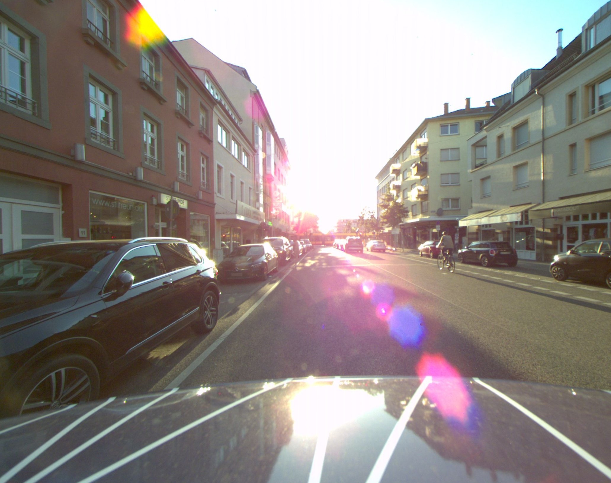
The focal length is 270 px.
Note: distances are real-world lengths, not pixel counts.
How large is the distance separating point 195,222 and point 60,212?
8975 mm

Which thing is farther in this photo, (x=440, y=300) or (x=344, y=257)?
(x=344, y=257)

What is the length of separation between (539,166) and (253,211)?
63.9ft

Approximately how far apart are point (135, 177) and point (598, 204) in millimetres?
18542

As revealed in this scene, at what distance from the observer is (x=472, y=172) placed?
22.3 metres

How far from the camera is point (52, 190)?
7.80 meters

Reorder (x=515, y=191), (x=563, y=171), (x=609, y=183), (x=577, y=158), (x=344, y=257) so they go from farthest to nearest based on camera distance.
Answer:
(x=344, y=257) → (x=515, y=191) → (x=563, y=171) → (x=577, y=158) → (x=609, y=183)

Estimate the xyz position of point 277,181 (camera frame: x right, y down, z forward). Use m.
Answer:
(-3.75, -8.64, 39.88)

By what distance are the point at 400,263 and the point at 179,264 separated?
14390 mm

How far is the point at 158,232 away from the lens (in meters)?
12.6

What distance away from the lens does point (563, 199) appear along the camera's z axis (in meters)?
13.4

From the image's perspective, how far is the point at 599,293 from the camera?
7.23 meters

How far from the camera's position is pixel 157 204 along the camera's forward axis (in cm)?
1150

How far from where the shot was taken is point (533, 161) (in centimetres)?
1536

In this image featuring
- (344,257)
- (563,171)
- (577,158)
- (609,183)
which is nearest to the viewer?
(609,183)

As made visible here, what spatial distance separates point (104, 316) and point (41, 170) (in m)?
6.53

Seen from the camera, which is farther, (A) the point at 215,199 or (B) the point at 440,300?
(A) the point at 215,199

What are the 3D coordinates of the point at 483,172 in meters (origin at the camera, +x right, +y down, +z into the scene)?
(14.83, -5.71, 20.66)

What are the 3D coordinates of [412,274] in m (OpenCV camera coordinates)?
(4.79, 1.46, 11.48)

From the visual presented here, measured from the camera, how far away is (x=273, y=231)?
30.9m

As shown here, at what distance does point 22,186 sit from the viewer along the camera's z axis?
709 centimetres

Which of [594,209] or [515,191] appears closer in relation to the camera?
[594,209]

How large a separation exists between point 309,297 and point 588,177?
15.4 m
